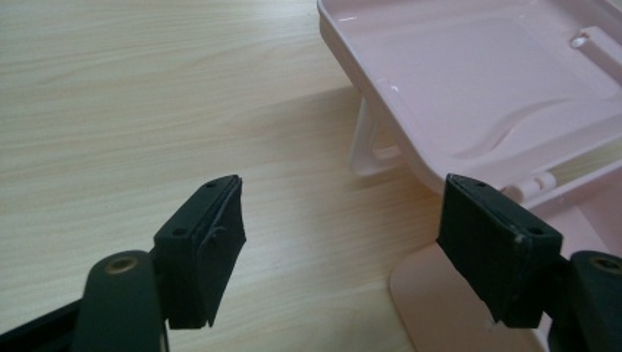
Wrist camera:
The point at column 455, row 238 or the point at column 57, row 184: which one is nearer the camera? The point at column 455, row 238
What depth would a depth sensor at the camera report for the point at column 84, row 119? 24.3 cm
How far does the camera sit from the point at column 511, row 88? 23.1 cm
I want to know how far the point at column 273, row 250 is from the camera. 23.3 cm
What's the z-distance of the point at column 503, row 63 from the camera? 24.1 cm
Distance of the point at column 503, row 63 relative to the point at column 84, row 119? 32.4 cm
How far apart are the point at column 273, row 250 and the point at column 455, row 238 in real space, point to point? 16.2 cm
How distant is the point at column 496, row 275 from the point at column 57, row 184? 26.8 cm
